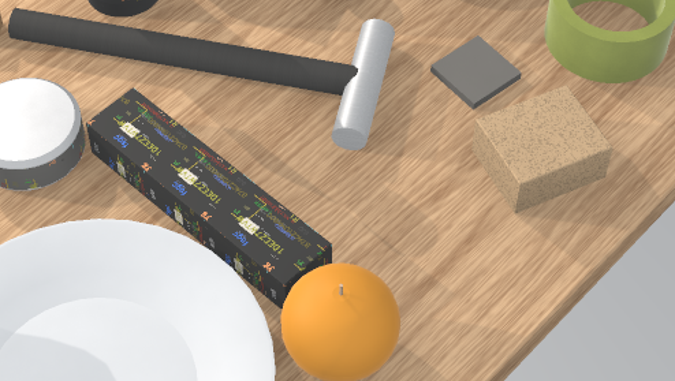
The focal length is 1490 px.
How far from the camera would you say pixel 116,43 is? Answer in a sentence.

It's about 114.6 cm away.

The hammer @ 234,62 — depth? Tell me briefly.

Maybe 113.4 cm.

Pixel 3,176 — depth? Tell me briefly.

Around 107.4 cm.

